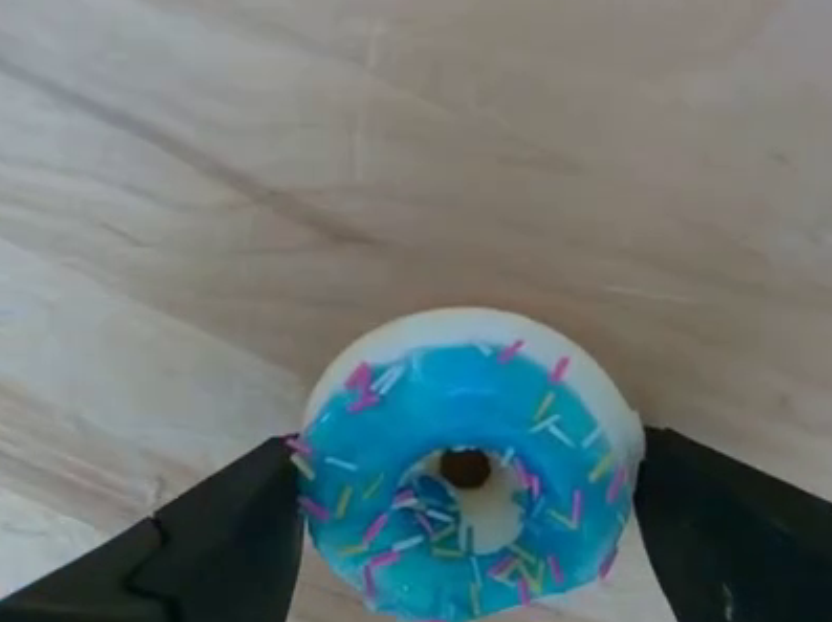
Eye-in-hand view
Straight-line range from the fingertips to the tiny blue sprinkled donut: 1 centimeter.
